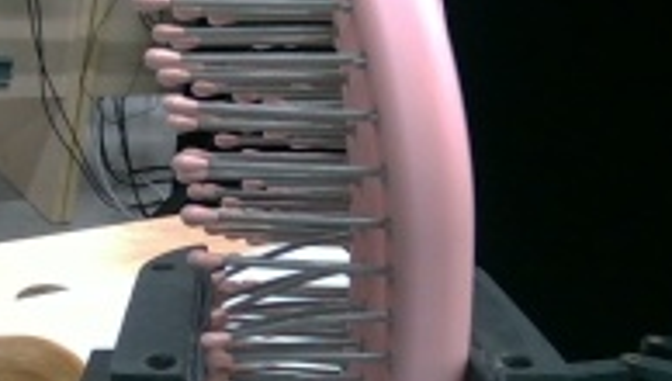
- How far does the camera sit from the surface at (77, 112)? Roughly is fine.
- 165 cm
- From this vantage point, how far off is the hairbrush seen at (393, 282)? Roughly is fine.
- 8 cm
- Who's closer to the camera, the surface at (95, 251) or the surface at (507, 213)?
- the surface at (95, 251)
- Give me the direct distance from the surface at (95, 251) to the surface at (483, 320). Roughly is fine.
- 51 cm
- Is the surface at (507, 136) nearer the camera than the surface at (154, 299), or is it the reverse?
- the surface at (154, 299)
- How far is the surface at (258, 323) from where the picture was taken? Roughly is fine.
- 9 cm
